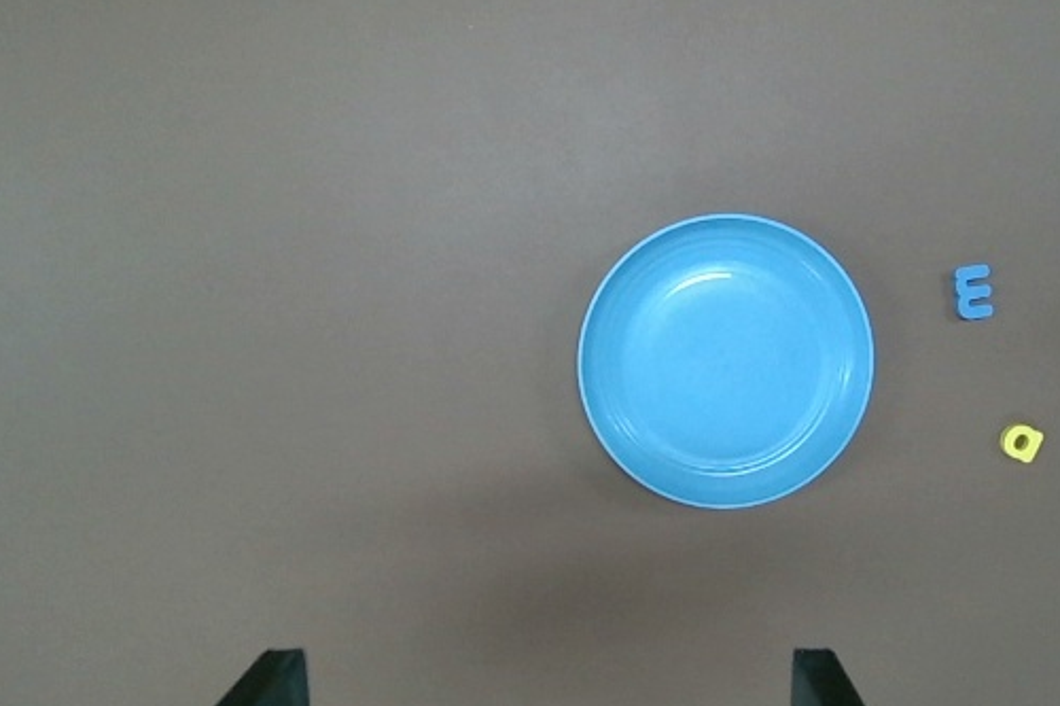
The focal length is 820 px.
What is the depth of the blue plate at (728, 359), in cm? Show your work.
True size ≈ 19.5 cm
Edges: (579, 361), (872, 361)
Size in the image = 872 − 579 = 293 px
Depth = focal length × true size / size in the image = 820 × 19.5 / 293 = 54.6 cm
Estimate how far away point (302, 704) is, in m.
0.152
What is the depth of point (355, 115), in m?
0.553
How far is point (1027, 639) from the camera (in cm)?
59.3
